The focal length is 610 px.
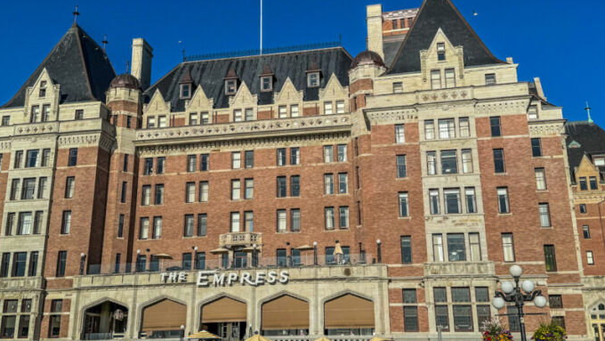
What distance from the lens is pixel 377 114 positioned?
52.1 m

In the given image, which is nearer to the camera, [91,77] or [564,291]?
[564,291]

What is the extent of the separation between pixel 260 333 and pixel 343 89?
2413cm

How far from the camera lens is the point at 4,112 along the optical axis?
197 feet

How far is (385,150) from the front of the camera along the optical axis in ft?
168

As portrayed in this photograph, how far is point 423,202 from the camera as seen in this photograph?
49.0 meters

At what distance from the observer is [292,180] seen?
188ft

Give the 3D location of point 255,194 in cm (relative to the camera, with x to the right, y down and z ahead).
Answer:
(-441, 226, 5754)

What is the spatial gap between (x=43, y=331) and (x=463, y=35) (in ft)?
149

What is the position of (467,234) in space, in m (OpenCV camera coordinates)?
(12.79, 4.96, 47.66)

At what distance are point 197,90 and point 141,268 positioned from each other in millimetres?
19132

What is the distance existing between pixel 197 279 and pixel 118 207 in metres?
12.5

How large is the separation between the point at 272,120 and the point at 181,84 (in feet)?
42.5

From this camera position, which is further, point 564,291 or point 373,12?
point 373,12

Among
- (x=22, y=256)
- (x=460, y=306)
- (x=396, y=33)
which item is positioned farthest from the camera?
(x=396, y=33)

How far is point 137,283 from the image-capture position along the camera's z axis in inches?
2025

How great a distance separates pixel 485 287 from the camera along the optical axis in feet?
151

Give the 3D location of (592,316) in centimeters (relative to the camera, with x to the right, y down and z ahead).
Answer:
(2925, 1469, 6214)

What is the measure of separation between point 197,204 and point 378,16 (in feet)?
86.3

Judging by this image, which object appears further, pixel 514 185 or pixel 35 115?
pixel 35 115

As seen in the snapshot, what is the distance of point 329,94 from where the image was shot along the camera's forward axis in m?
58.6

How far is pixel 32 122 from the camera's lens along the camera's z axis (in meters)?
58.9

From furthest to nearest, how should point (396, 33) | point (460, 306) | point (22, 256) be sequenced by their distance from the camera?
point (396, 33) > point (22, 256) > point (460, 306)
